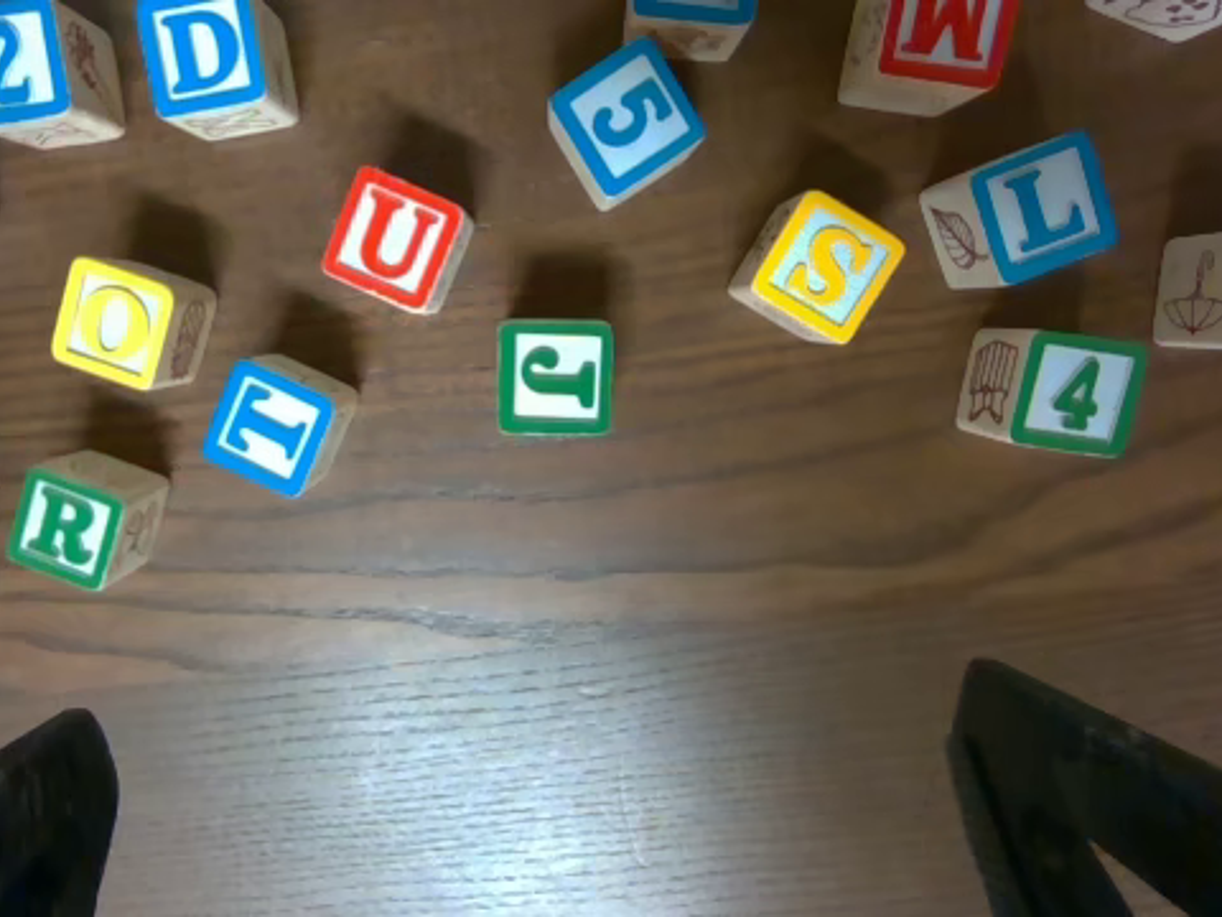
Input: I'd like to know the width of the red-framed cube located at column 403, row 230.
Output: Approximately 34 mm.
